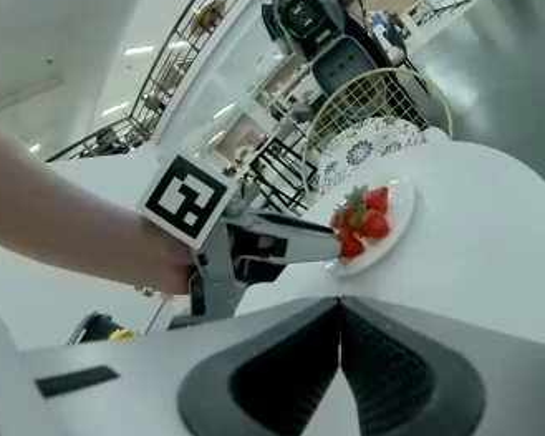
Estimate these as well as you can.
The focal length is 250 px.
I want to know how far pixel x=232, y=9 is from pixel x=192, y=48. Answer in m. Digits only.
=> 1.20
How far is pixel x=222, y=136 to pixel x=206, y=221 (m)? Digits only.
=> 5.25
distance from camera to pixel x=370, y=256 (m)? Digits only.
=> 0.25
